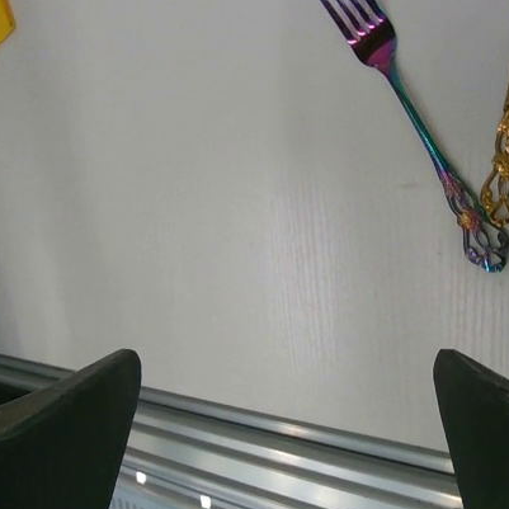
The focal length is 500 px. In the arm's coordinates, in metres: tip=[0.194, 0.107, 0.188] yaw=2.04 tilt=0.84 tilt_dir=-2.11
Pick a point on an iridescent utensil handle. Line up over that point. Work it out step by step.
Iridescent utensil handle: at (485, 241)
Spot straight below the gripper: (440, 273)
Error right in the picture: about 0.025 m
Error up in the picture: about 0.021 m
Picture right, in the arm's axes = (cos(yaw), sin(yaw)) = (cos(2.04), sin(2.04)) = (-0.452, 0.892)
Picture up, in the arm's axes = (-sin(yaw), cos(yaw)) = (-0.892, -0.452)
Move = error right * picture right + error up * picture up = 0.025 * (-0.452, 0.892) + 0.021 * (-0.892, -0.452) = (-0.030, 0.013) m
New position = tip + move = (0.194, 0.107) + (-0.030, 0.013) = (0.164, 0.120) m
Length of the move = sqrt((-0.030)^2 + 0.013^2) = 0.033 m
Lined up before moving (within 0.02 m)? 0.033 >= 0.02, so no
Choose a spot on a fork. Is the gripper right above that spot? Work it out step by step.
Fork: at (367, 28)
Spot straight below the gripper: (440, 273)
Error right in the picture: about -0.048 m
Error up in the picture: about 0.142 m
Picture right, in the arm's axes = (cos(yaw), sin(yaw)) = (cos(2.04), sin(2.04)) = (-0.452, 0.892)
Picture up, in the arm's axes = (-sin(yaw), cos(yaw)) = (-0.892, -0.452)
Move = error right * picture right + error up * picture up = -0.048 * (-0.452, 0.892) + 0.142 * (-0.892, -0.452) = (-0.105, -0.107) m
New position = tip + move = (0.194, 0.107) + (-0.105, -0.107) = (0.089, 0.000) m
Length of the move = sqrt((-0.105)^2 + (-0.107)^2) = 0.150 m
Lined up (within 0.02 m)? 0.150 >= 0.02, so no
